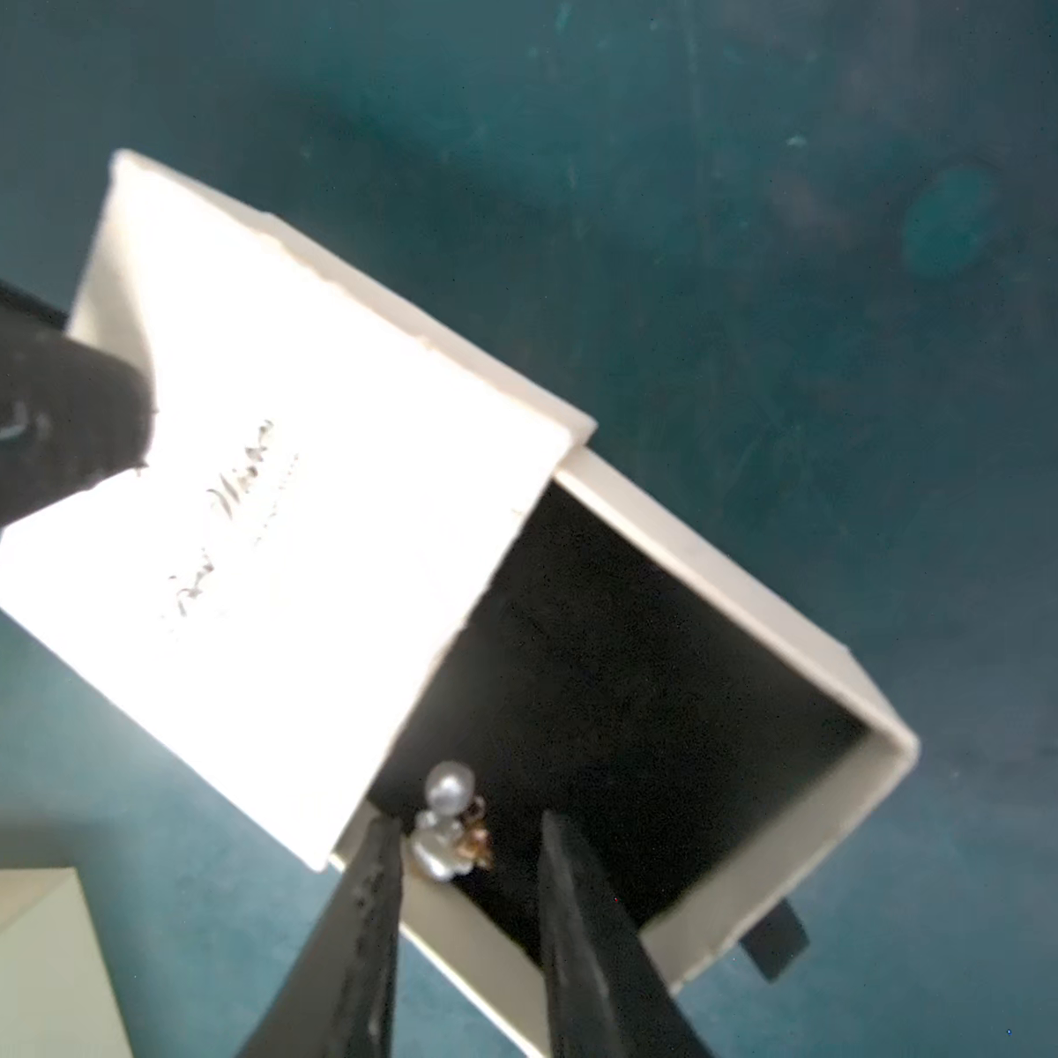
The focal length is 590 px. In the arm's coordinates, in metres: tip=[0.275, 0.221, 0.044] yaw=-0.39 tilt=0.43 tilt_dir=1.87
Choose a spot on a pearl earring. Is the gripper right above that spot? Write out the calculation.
Pearl earring: pixel (444, 819)
Going straight down, the gripper lands at: (468, 810)
Error right in the picture ~ -0.004 m
Error up in the picture ~ -0.002 m
Picture right, in the arm's axes = (cos(yaw), sin(yaw)) = (cos(-0.39), sin(-0.39)) = (0.925, -0.380)
Picture up, in the arm's axes = (-sin(yaw), cos(yaw)) = (0.380, 0.925)
Move = error right * picture right + error up * picture up = -0.004 * (0.925, -0.380) + (-0.002) * (0.380, 0.925) = (-0.004, 0.000) m
Target = tip + move = (0.275, 0.221) + (-0.004, 0.000) = (0.271, 0.221) m
Length of the move = sqrt((-0.004)**2 + 0.000**2) = 0.004 m
Lined up (within 0.02 m)? 0.004 < 0.02, so yes
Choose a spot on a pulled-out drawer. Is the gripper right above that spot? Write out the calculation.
Pulled-out drawer: pixel (876, 732)
Going straight down, the gripper lands at: (468, 810)
Error right in the picture ~ 0.058 m
Error up in the picture ~ 0.028 m
Picture right, in the arm's axes = (cos(yaw), sin(yaw)) = (cos(-0.39), sin(-0.39)) = (0.925, -0.380)
Picture up, in the arm's axes = (-sin(yaw), cos(yaw)) = (0.380, 0.925)
Move = error right * picture right + error up * picture up = 0.058 * (0.925, -0.380) + 0.028 * (0.380, 0.925) = (0.064, 0.004) m
Target = tip + move = (0.275, 0.221) + (0.064, 0.004) = (0.339, 0.225) m
Length of the move = sqrt(0.064**2 + 0.004**2) = 0.064 m
Lined up (within 0.02 m)? 0.064 >= 0.02, so no
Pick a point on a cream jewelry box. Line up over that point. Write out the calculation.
Cream jewelry box: pixel (289, 511)
Going straight down, the gripper lands at: (468, 810)
Error right in the picture ~ -0.025 m
Error up in the picture ~ 0.053 m
Picture right, in the arm's axes = (cos(yaw), sin(yaw)) = (cos(-0.39), sin(-0.39)) = (0.925, -0.380)
Picture up, in the arm's axes = (-sin(yaw), cos(yaw)) = (0.380, 0.925)
Move = error right * picture right + error up * picture up = -0.025 * (0.925, -0.380) + 0.053 * (0.380, 0.925) = (-0.003, 0.059) m
Target = tip + move = (0.275, 0.221) + (-0.003, 0.059) = (0.272, 0.280) m
Length of the move = sqrt((-0.003)**2 + 0.059**2) = 0.059 m
Lined up before moving (within 0.02 m)? 0.059 >= 0.02, so no
